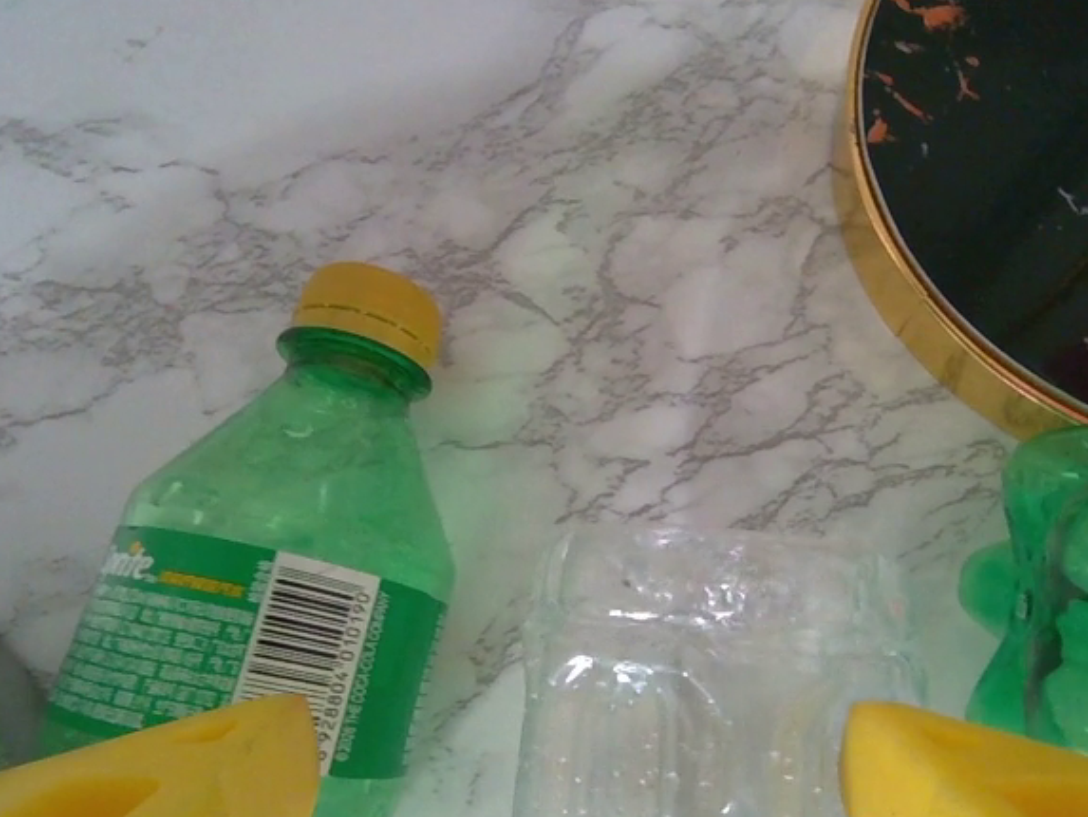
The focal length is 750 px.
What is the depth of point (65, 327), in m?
0.202
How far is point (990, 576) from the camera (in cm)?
13.0
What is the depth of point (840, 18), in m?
0.180
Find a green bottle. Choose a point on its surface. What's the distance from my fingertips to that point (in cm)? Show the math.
Where the fingertips would meet: at (579, 737), depth ≈ 9.3 cm
Green bottle: at (278, 561), depth ≈ 11.6 cm
Forward = object depth - fingertip depth = 11.6 - 9.3 = 2.3 cm
Right of the fingertips ≈ -4.7 cm
Down from the fingertips ≈ -1.9 cm
Straight-line distance = sqrt(forward^2 + right^2 + down^2) = sqrt(2.3^2 + (-4.7)^2 + (-1.9)^2) = 5.6 cm
